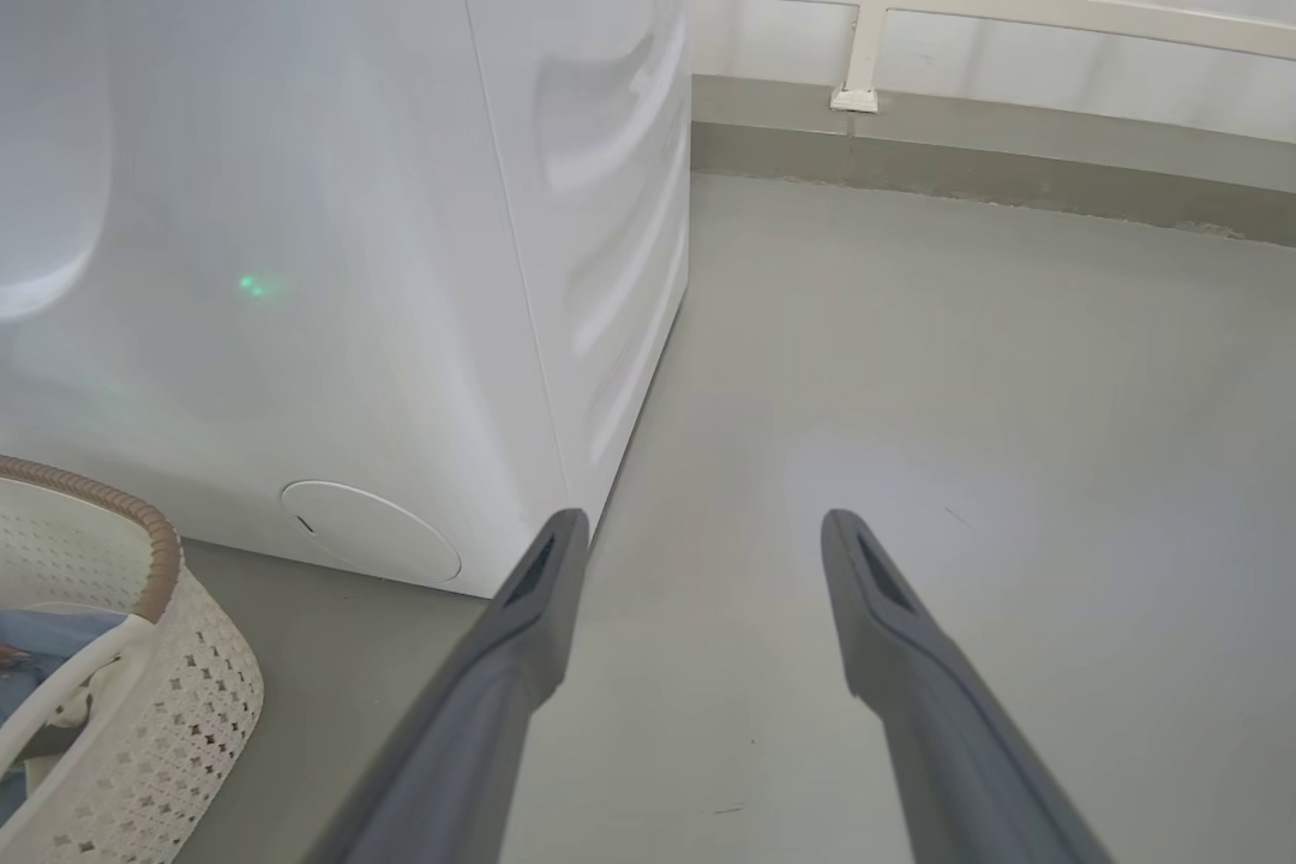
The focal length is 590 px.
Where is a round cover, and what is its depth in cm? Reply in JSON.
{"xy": [371, 531], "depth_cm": 33.2}
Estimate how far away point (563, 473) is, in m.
0.33
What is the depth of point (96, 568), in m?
0.34
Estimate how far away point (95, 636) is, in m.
0.34
